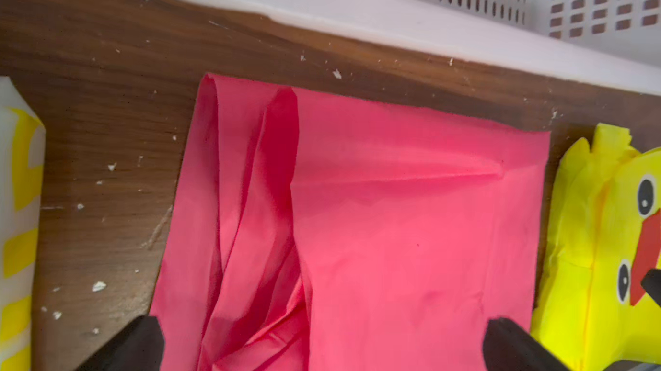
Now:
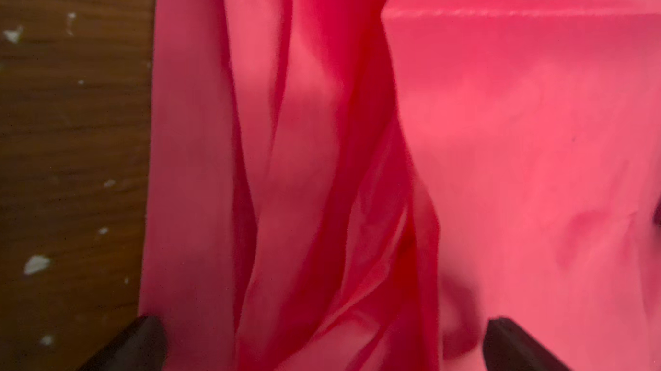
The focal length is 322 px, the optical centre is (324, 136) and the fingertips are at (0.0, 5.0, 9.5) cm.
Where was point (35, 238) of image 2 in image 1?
[101, 271]
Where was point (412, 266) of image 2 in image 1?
[305, 314]
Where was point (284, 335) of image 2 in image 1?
[231, 343]
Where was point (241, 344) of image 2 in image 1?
[204, 346]
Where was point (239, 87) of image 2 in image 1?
[223, 198]
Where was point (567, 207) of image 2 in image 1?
[419, 288]
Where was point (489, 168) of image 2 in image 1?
[361, 259]
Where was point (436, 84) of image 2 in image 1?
[319, 218]
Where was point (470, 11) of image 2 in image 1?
[343, 181]
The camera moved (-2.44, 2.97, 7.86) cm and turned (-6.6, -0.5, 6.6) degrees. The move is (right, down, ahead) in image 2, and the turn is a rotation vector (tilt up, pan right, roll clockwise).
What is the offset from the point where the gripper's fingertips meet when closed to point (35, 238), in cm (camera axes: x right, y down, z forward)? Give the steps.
In image 1: (101, 271)
Lens distortion: small
Corrected for the turn = (101, 271) rotated by (6.6, 0.5, -6.6) degrees = (129, 252)
Shift in x = 129 - 35 = 94 px
Pixels from centre = 129 - 324 = -195 px
Depth = (focal length * move right - pixels from centre * move ahead) / shift = (322 * (-2.44) - (-195) * 7.86) / 94 = (-785.68 - (-1532.7)) / 94 = 747.02 / 94 = 7.9 cm
Right of the camera: about -7.1 cm
Down from the camera: about 2.3 cm
Offset = (right, down, depth) - fingertips = (-7.1, 2.3, 7.9) - (0.0, 5.0, 9.5) = (-7.1, -2.7, -1.6) cm
Between the fingers? no
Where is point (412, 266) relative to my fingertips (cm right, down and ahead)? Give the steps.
In image 1: (305, 314)
Lens distortion: small
Corrected for the turn = (305, 314) rotated by (6.6, 0.5, -6.6) degrees = (326, 269)
Shift in x = 326 - 412 = -86 px
Pixels from centre = 326 - 324 = 2 px
Depth = (focal length * move right - pixels from centre * move ahead) / shift = (322 * (-2.44) - 2 * 7.86) / (-86) = (-785.68 - 15.72) / (-86) = -801.4 / (-86) = 9.3 cm
Right of the camera: about 2.6 cm
Down from the camera: about 3.5 cm
Offset = (right, down, depth) - fingertips = (2.6, 3.5, 9.3) - (0.0, 5.0, 9.5) = (2.6, -1.5, -0.2) cm
Between the fingers? maybe
